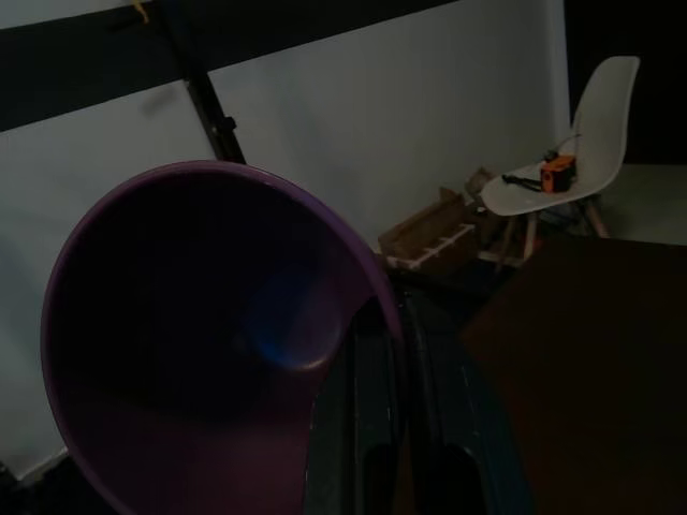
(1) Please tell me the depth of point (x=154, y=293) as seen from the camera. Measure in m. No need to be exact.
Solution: ~0.12 m
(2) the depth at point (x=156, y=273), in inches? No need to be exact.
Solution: ~5 in
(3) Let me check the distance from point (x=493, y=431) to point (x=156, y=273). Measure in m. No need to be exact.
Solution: ~0.09 m
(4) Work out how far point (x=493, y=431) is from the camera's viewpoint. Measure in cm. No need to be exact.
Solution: ~7 cm
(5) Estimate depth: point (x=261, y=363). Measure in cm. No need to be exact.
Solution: ~15 cm
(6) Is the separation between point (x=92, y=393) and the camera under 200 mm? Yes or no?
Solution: yes
